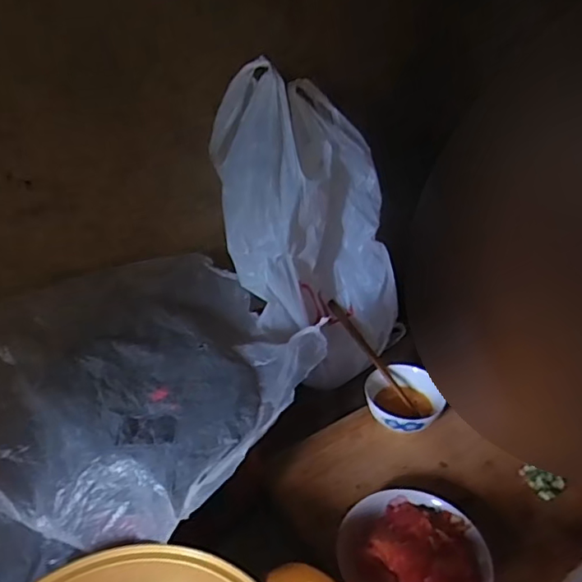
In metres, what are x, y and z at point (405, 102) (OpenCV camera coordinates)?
(0.246, -0.404, 1.181)

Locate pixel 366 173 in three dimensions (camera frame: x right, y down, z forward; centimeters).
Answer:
(13.3, -20.8, 97.7)

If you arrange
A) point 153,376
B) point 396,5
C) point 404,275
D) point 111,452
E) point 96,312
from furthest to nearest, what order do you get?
point 404,275 → point 396,5 → point 96,312 → point 153,376 → point 111,452

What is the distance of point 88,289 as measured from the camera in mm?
804

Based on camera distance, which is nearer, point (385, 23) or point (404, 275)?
point (385, 23)

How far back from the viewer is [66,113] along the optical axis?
2.500 feet

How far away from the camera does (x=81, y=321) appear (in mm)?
781

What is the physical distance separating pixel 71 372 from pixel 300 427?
382 millimetres

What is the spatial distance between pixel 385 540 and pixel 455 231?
2.033 feet

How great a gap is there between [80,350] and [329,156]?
1.632ft

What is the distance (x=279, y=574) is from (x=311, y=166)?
62.3 centimetres

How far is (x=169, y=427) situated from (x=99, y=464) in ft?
0.275

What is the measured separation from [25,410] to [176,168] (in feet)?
1.404

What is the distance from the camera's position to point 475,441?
0.884 meters

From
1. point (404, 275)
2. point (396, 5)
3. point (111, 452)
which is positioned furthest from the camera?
point (404, 275)

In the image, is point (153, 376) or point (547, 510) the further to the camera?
point (547, 510)

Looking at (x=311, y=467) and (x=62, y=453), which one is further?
(x=311, y=467)

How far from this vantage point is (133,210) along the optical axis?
867 millimetres

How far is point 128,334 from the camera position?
2.592 feet

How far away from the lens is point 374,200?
99.5cm

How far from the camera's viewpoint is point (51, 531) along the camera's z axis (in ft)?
2.032

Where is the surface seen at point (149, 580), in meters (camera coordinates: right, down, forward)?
(-0.153, 0.313, 0.596)

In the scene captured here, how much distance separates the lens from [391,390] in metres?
0.926
